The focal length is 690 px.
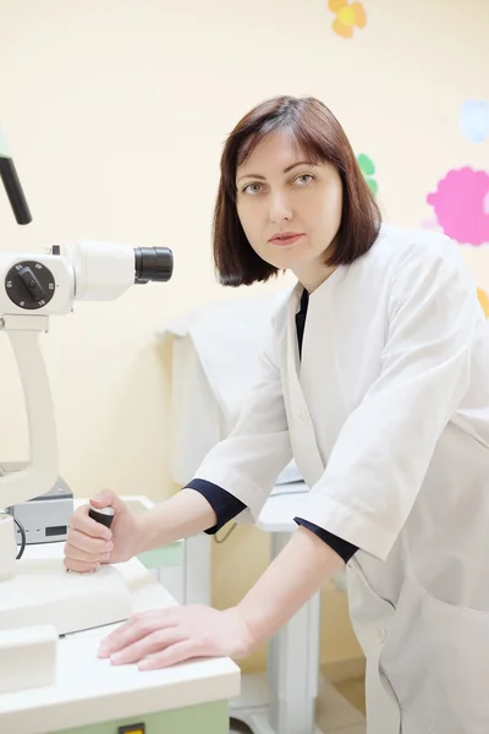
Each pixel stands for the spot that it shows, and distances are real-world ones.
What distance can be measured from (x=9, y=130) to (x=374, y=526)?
1427 millimetres

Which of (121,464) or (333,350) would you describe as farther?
(121,464)

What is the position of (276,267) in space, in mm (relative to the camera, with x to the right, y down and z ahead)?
(50, -154, 1065)

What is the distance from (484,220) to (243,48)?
3.19 feet

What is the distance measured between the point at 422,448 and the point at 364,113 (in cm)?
159

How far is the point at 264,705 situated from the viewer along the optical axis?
1936 mm

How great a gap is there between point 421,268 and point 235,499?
17.2 inches

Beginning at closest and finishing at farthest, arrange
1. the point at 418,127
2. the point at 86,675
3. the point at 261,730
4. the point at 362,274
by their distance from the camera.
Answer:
1. the point at 86,675
2. the point at 362,274
3. the point at 261,730
4. the point at 418,127

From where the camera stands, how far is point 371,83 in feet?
6.93

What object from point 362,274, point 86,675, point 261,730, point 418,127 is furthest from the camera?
point 418,127

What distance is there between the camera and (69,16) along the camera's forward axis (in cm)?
175

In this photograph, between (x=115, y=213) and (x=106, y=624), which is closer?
(x=106, y=624)

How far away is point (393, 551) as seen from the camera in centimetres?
96

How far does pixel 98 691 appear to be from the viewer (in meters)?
0.61

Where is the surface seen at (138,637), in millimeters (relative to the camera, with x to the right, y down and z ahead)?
(-106, 272, 692)

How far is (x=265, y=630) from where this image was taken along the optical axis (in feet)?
2.37

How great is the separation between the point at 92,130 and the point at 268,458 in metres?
1.13

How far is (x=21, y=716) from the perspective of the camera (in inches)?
23.1

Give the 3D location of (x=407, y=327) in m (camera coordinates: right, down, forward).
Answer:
(0.20, -0.05, 0.84)

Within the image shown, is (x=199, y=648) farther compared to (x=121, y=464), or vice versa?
(x=121, y=464)

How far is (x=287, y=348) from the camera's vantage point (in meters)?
1.07

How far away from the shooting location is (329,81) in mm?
2061

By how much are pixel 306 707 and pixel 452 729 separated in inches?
35.6
